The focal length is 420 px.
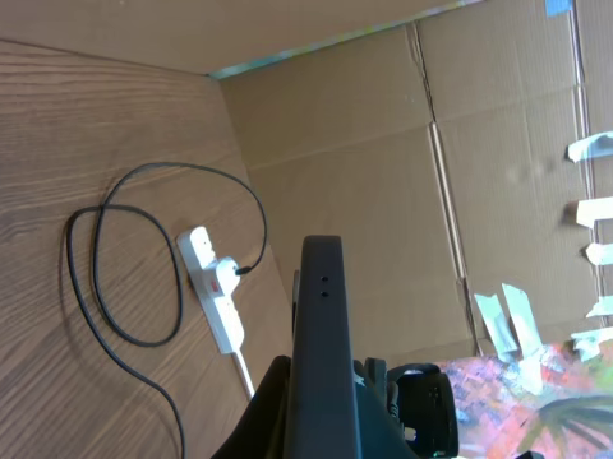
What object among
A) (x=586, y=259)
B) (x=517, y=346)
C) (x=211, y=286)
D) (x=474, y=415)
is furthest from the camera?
(x=474, y=415)

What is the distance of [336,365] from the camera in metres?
0.075

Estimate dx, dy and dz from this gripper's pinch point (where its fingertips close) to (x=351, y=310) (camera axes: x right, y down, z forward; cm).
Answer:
(11.4, 17.4, 96.8)

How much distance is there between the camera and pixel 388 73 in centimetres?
88.6

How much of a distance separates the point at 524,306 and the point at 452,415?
33.54 inches

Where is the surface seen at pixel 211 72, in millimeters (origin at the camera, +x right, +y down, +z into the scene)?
(-195, -325, 862)

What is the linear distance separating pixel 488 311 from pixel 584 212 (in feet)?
1.051

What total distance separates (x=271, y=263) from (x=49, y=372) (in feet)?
2.173

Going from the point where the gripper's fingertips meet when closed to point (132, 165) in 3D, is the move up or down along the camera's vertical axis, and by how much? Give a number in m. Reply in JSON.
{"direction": "up", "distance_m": 0.119}

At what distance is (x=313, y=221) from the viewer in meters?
1.007

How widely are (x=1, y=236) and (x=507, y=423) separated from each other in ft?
4.035

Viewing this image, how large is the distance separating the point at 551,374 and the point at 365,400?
121.7cm

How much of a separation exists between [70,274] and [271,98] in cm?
64.9

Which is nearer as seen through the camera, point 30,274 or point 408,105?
point 30,274

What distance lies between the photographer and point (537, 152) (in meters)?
0.889

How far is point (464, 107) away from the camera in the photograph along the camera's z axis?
0.883 meters

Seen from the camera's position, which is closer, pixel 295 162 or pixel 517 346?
pixel 295 162

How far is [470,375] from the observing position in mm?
1082

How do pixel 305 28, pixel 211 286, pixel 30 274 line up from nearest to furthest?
pixel 30 274 < pixel 211 286 < pixel 305 28

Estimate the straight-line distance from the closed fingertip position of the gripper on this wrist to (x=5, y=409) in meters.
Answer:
0.346

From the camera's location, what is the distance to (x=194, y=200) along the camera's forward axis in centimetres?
70.4

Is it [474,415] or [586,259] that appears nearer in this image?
[586,259]

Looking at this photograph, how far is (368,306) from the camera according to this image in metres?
1.054

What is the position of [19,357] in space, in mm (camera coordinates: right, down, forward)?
(-235, 105, 347)

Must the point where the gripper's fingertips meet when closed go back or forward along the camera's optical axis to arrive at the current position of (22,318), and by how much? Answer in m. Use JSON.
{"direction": "forward", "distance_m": 0.263}

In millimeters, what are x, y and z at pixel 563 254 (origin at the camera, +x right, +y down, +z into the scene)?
(608, 59, 949)

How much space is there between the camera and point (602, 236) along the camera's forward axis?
3.034 feet
